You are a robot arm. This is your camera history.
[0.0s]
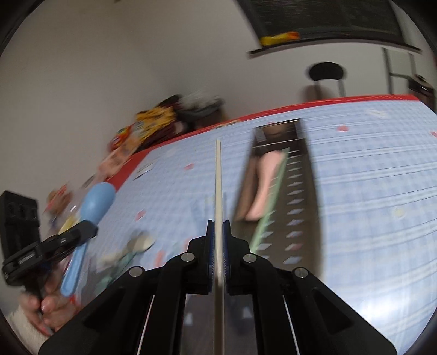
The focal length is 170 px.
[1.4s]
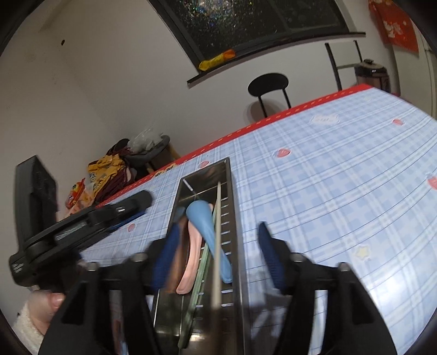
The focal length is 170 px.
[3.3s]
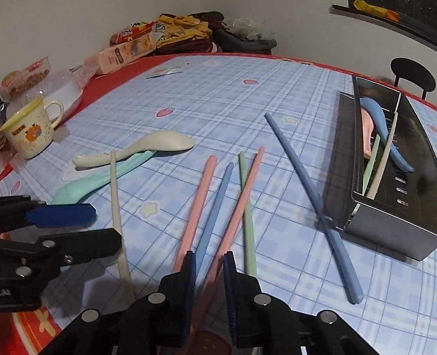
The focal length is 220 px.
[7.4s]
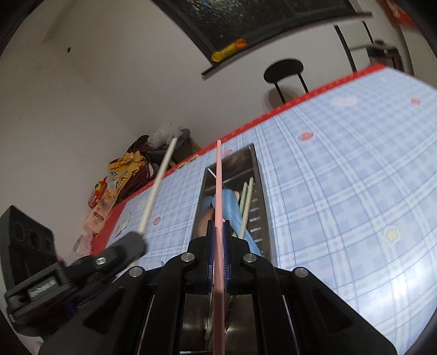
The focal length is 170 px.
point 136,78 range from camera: 95.5 cm
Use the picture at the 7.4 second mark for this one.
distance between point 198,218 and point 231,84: 102.6 cm
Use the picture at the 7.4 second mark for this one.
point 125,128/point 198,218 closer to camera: point 198,218
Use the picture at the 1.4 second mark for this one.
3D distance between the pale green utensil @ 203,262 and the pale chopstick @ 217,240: 3.3 cm
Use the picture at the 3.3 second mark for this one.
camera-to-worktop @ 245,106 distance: 28.8 cm
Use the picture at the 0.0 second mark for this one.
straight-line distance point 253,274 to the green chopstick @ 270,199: 16.2 cm
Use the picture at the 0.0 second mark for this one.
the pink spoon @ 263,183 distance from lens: 24.0 cm
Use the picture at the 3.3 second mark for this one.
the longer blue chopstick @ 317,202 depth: 15.9 cm
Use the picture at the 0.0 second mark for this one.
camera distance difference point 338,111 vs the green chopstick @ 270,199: 8.0 cm
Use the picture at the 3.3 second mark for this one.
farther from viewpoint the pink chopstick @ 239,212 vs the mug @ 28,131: the mug
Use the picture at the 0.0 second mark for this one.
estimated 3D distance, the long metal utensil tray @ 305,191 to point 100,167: 85.6 cm
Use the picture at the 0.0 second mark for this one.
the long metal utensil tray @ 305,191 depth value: 20.6 cm
